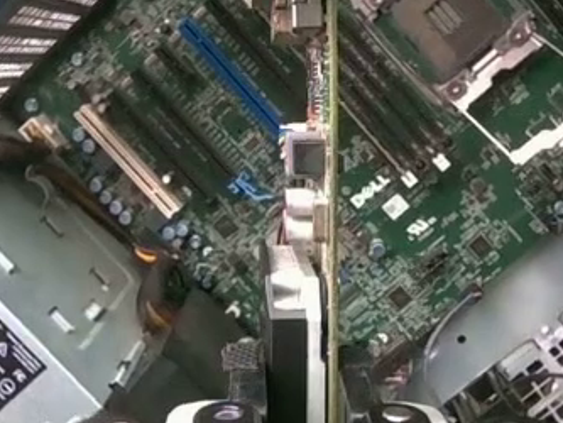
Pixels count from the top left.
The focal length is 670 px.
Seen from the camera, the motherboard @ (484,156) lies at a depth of 0.40 m.
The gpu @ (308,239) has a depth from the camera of 0.15 m.
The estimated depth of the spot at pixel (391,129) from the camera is 0.40 m.
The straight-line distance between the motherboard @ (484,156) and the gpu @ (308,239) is 0.28 m.
